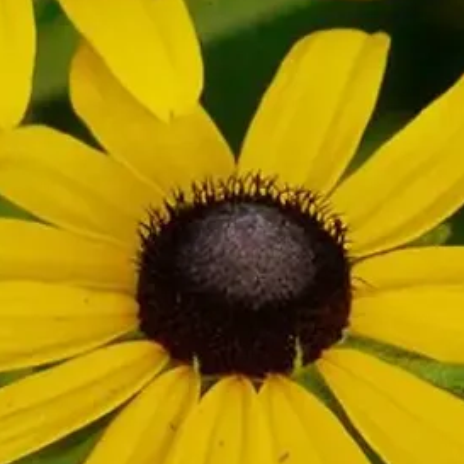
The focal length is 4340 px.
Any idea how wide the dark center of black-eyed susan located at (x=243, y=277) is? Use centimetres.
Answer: Approximately 1.6 cm
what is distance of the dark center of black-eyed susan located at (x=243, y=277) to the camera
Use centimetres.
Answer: Approximately 31.8 cm
